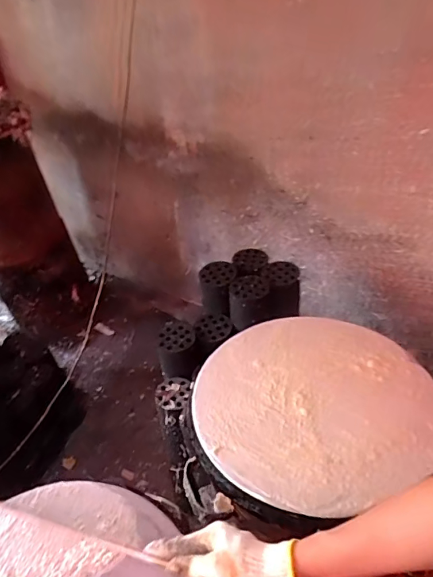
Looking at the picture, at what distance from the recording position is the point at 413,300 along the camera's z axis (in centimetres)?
144.3

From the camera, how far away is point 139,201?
6.031 feet

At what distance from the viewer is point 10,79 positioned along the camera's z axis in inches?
68.39

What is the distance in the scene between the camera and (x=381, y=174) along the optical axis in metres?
1.27

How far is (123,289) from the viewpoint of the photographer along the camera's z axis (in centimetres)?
222.3

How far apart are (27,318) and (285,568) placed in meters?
1.80

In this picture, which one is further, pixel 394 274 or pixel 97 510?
pixel 394 274

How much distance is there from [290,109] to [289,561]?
111.1cm

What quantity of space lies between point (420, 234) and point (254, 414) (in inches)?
36.20

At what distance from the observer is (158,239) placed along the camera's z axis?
193.4 cm

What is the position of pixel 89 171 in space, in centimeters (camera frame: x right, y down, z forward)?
(-54.7, -50.5, 189.6)

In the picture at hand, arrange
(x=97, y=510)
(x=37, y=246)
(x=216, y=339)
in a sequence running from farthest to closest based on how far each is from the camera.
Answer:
1. (x=37, y=246)
2. (x=216, y=339)
3. (x=97, y=510)

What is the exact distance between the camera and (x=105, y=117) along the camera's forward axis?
5.199 feet

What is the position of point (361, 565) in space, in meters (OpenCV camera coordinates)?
(0.136, 0.259, 0.412)

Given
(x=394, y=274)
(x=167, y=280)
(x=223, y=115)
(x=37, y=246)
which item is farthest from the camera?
(x=167, y=280)

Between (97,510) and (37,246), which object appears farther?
(37,246)

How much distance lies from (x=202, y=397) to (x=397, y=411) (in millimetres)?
298

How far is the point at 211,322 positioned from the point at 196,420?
0.49 meters

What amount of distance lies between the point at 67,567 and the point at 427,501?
16.28 inches

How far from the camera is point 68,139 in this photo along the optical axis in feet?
5.96

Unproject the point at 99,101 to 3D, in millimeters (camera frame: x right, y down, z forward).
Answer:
(-403, -647, 1521)

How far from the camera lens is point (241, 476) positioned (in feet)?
1.97

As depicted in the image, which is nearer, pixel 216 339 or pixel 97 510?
pixel 97 510
